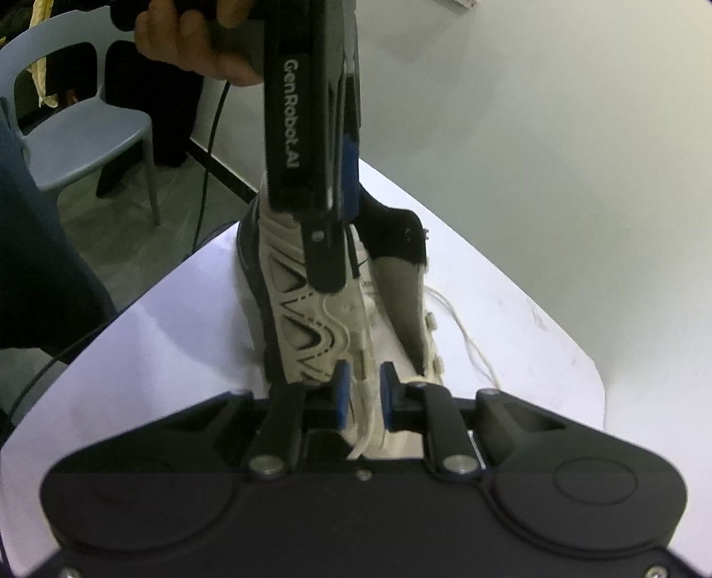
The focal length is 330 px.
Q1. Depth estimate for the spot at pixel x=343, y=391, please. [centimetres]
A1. ~10.0 cm

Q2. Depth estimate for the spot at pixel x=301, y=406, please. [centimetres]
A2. ~8.4 cm

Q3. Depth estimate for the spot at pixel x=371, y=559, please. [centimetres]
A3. ~3.6 cm

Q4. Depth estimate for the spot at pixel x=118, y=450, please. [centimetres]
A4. ~5.1 cm

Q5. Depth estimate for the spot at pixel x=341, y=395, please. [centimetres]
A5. ~9.7 cm

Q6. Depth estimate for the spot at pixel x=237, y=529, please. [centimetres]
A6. ~3.9 cm

